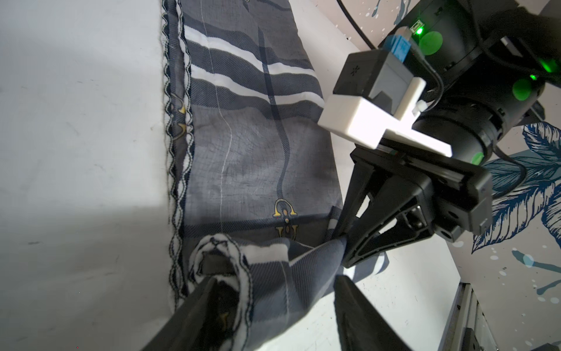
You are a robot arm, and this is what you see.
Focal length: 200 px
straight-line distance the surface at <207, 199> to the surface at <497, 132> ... 21.3 centimeters
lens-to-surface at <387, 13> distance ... 59.0 centimeters
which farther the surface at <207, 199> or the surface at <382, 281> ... the surface at <382, 281>
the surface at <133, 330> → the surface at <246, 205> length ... 8.9 centimeters
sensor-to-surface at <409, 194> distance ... 13.4 centimeters
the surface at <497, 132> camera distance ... 14.1 centimeters
